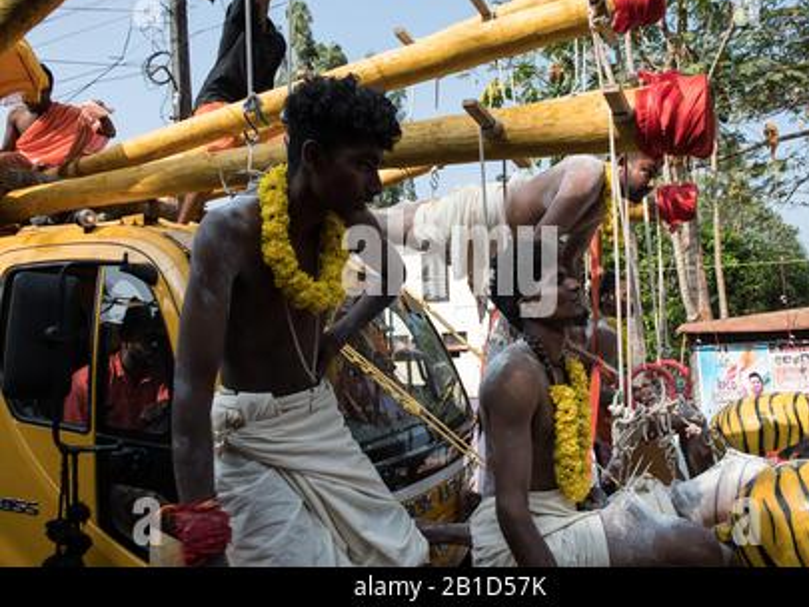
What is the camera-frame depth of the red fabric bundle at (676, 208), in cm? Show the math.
Edge pixels: (672, 183), (672, 229)
Actual span parallel to the image plane ≈ 24.8 cm
Span in the image = 229 - 183 = 46 px
Focal length ≈ 790 px
Depth = focal length * actual span / span in the image = 790 * 24.8 / 46 = 425.9 cm
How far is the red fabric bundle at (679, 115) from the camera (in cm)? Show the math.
Edge pixels: (674, 71), (674, 156)
Actual span parallel to the image plane ≈ 24.1 cm
Span in the image = 156 - 71 = 85 px
Depth = focal length * actual span / span in the image = 790 * 24.1 / 85 = 224.0 cm
